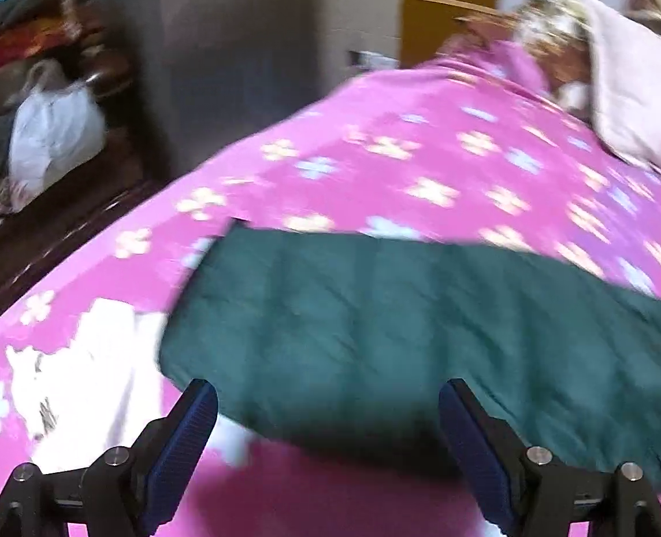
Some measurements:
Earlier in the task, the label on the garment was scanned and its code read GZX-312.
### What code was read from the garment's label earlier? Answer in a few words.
GZX-312

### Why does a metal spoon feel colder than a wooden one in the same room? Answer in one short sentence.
Metal conducts heat away from your hand faster than wood does.

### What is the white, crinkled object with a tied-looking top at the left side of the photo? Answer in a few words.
A plastic bag

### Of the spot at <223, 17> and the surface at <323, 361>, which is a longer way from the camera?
The spot at <223, 17>.

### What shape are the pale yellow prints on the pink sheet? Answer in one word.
Flower

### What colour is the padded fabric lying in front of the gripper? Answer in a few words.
Dark green

